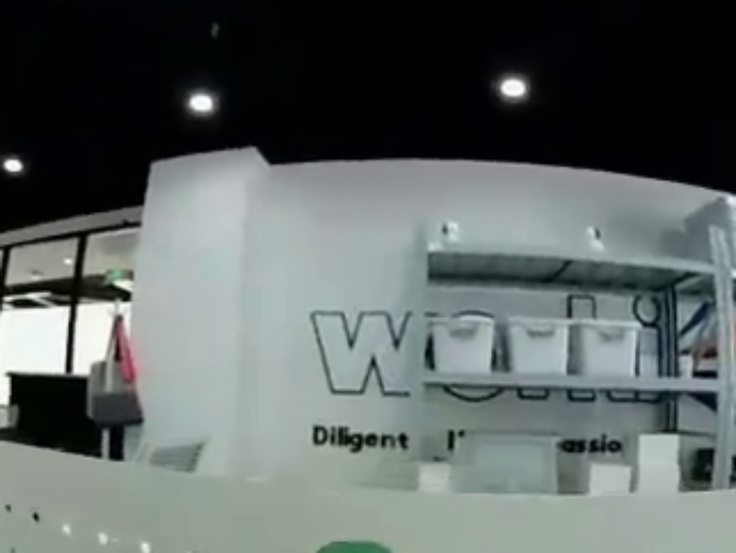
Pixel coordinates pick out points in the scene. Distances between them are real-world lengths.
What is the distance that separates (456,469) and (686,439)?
150.6 centimetres

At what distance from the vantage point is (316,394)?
257.7 cm

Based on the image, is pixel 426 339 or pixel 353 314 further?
pixel 353 314

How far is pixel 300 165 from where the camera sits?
2.974 m

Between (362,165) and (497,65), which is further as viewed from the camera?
(362,165)

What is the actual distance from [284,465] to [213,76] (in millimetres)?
2449

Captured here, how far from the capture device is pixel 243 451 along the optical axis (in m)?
2.451

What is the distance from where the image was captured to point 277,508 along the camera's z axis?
17.5 cm

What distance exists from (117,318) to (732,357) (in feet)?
10.241

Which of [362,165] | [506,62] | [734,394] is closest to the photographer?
[734,394]

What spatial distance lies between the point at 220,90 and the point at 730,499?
3315 millimetres

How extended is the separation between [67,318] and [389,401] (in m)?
2.757

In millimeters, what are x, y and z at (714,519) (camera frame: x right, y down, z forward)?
(152, 95, 149)

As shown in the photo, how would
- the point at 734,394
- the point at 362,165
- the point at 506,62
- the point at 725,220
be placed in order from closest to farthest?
1. the point at 734,394
2. the point at 725,220
3. the point at 506,62
4. the point at 362,165

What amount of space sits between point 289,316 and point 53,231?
8.696ft

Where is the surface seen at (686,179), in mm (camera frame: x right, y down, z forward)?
(2072, -750, 2654)

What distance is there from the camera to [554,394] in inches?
95.72

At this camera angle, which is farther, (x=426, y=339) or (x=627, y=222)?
(x=627, y=222)

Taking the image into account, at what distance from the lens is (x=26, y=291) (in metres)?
3.566

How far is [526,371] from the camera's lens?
197.1 centimetres

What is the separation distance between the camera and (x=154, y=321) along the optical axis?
2521mm

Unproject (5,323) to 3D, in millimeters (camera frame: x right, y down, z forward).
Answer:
(-3302, 248, 3518)

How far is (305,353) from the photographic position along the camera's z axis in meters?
2.645
